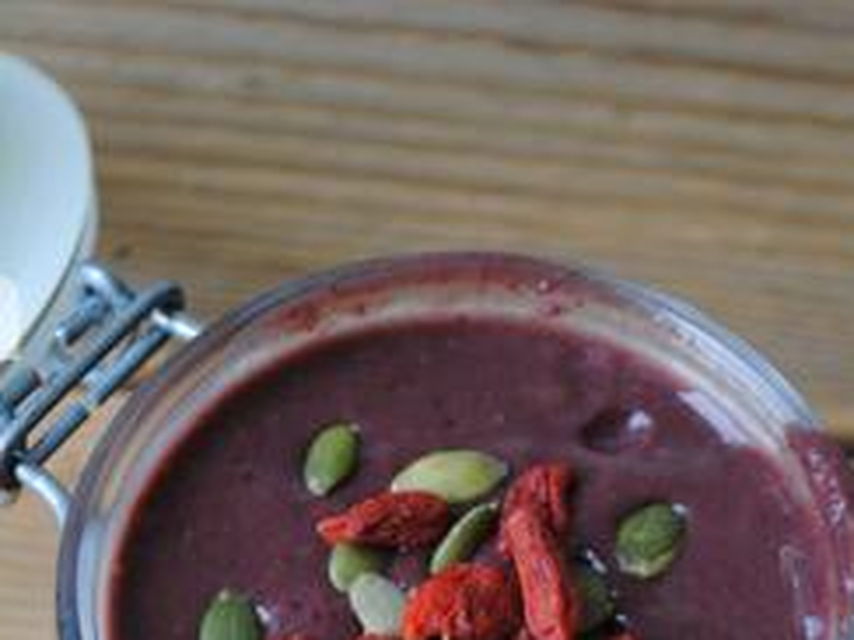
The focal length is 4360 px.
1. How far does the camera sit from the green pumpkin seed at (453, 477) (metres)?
0.443 m
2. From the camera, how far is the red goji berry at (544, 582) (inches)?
17.0 in
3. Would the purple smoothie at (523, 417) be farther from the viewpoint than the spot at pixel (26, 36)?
no
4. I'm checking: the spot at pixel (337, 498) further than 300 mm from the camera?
yes
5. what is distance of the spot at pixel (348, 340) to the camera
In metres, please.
0.457 m
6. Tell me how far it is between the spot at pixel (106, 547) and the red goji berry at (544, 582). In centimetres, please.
4.6 cm
